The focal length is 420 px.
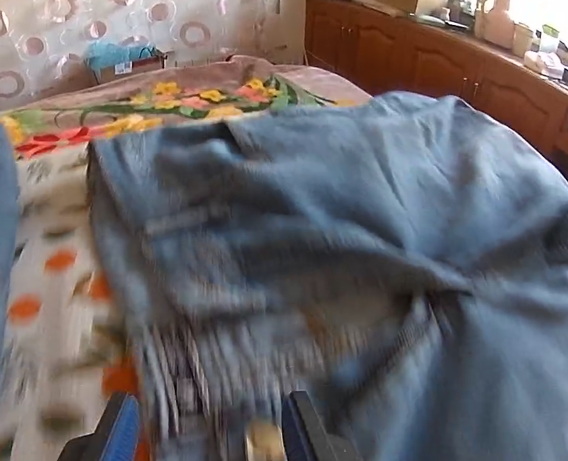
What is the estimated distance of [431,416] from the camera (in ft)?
0.49

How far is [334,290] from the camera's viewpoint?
0.671ft

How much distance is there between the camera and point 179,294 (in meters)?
0.20

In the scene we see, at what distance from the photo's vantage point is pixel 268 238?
0.23 metres

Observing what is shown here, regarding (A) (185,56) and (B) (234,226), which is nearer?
(B) (234,226)

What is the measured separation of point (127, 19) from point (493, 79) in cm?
153.6

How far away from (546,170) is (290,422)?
1.192ft

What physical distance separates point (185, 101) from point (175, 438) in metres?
1.08

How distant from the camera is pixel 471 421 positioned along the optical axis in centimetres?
14.2

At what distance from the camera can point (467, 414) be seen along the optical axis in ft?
0.48

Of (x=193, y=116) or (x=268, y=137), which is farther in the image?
(x=193, y=116)

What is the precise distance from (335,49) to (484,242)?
1.97m

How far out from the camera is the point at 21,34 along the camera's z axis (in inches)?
56.03

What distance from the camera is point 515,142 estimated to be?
1.276ft

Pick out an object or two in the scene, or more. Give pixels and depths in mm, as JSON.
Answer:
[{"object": "jeans", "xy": [388, 267], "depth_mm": 209}]

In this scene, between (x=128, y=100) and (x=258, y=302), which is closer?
(x=258, y=302)

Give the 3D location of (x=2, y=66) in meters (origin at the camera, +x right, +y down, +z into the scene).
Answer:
(-1.189, -0.806, 1.448)

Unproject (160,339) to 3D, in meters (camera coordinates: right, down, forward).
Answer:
(-0.056, 0.049, 0.177)
